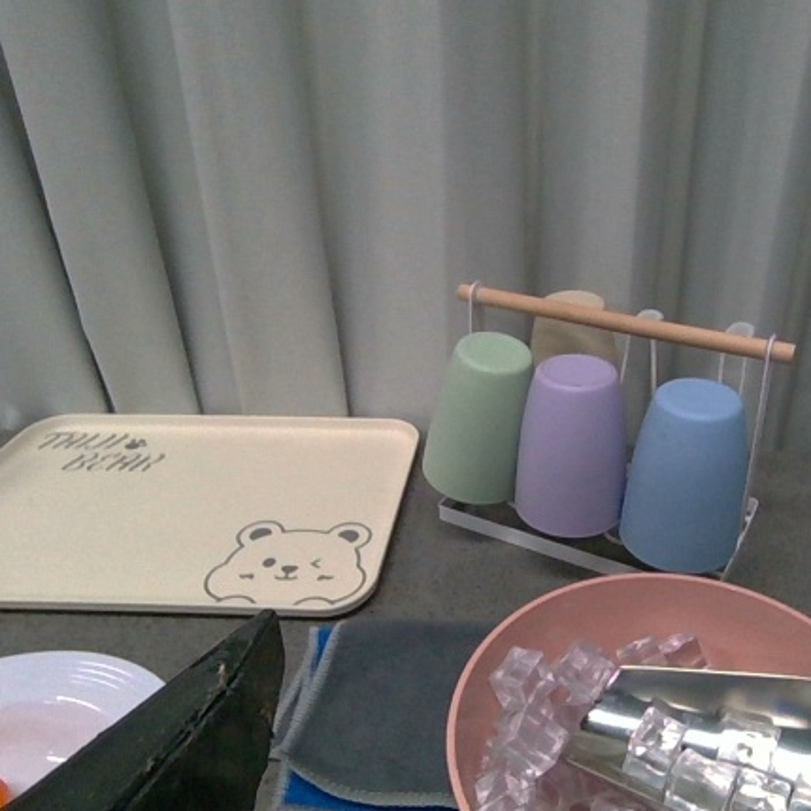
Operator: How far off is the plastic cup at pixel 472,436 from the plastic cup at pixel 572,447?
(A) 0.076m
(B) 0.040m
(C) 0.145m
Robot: (A)
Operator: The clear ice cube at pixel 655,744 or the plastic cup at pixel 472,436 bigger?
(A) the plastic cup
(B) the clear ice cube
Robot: (A)
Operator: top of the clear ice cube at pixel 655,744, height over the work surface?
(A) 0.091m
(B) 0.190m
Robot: (A)
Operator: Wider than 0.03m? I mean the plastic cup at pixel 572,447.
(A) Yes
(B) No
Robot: (A)
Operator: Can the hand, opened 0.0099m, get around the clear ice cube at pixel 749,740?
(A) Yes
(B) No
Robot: (B)
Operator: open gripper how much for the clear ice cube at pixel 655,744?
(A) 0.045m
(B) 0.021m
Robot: (B)
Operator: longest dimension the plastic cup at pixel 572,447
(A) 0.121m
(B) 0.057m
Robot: (A)
